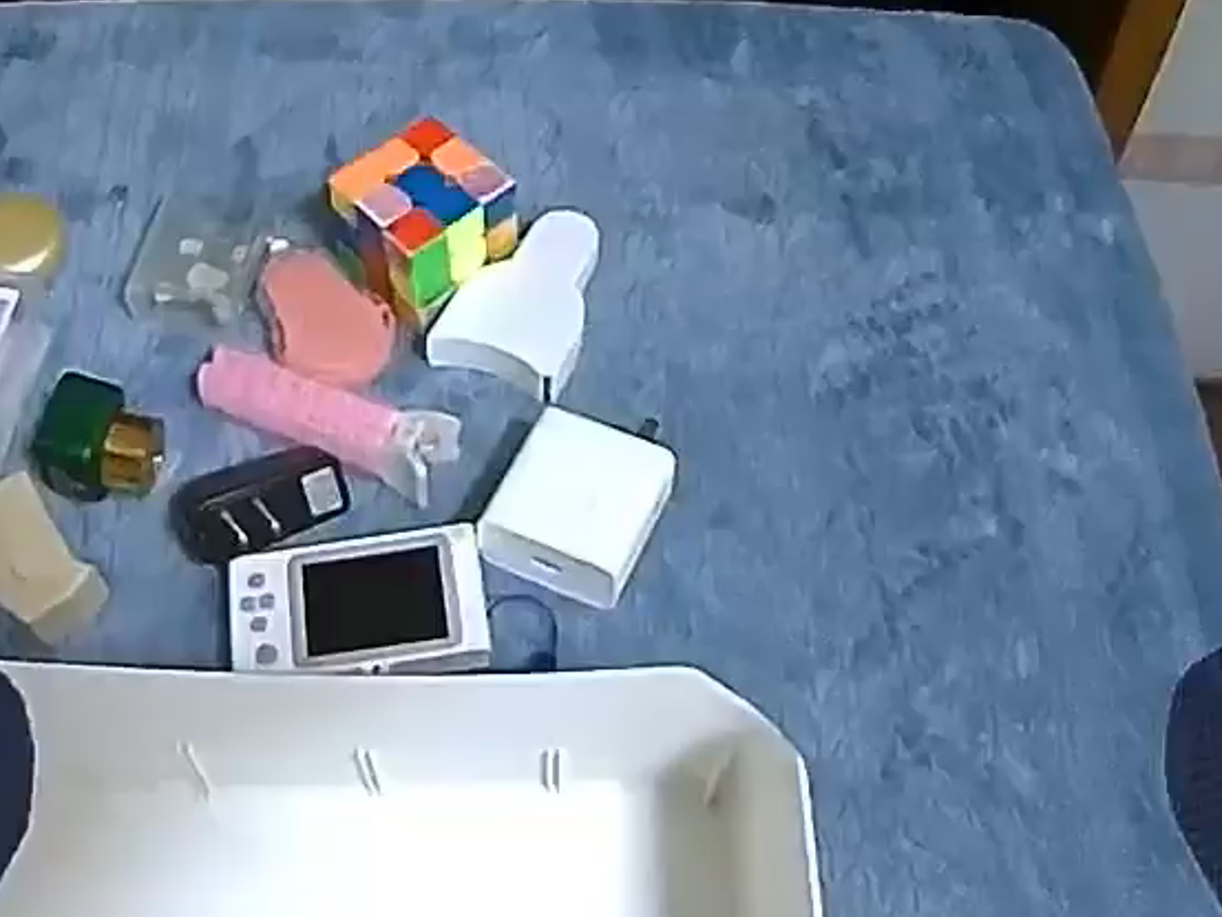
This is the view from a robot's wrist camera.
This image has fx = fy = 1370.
Question: State which way the white handheld console must move sideways for it to be horizontally centred in the photo.
Answer: right

Question: Does the pink case located at (301, 403) have to move left or right to be centred horizontally in the picture?
Answer: right

Question: Work out the camera-relative left/right, up/down and forward/back move that takes the white handheld console located at (361, 602) to the spot where the colour cube located at (420, 217) is. A rough figure will do.
Answer: right by 1 cm; up by 13 cm; forward by 7 cm

Question: Toward which side of the frame must the green bottle be moved to get to the pink case located at (301, 403)? Say left or right.
Answer: right

Question: Is the 12 cm opening of the gripper too small for the white charger block located at (577, 504)? (yes/no)
Answer: no

Question: Getting the white charger block located at (577, 504) to the green bottle means moving it which way on screen, right or left?
Answer: left

